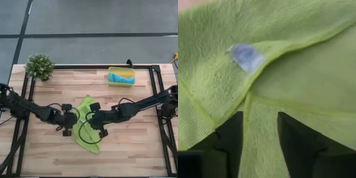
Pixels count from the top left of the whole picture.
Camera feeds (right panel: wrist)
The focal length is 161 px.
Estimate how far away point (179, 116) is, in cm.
14.7
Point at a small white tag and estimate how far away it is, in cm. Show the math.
Pixel: (244, 56)
Edge pixels: (237, 64), (253, 47)
Span in pixels = sqrt((253 - 237)**2 + (64 - 47)**2) = 23 px
Real span ~ 2.2 cm
Distance = focal length * real span / span in pixels = 161 * 2.2 / 23 = 15.4 cm
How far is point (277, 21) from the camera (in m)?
0.152
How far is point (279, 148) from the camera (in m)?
0.135
